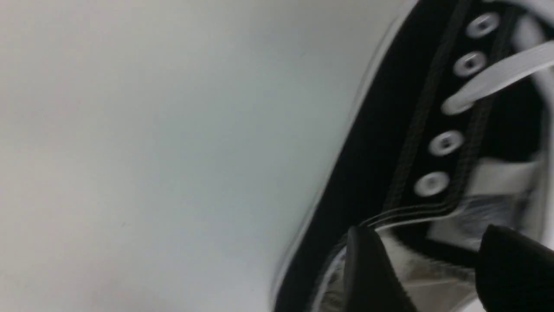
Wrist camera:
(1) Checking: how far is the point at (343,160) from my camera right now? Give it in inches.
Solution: 9.5 in.
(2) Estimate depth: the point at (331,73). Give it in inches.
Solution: 9.7 in.
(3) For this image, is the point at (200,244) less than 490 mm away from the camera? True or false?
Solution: True.
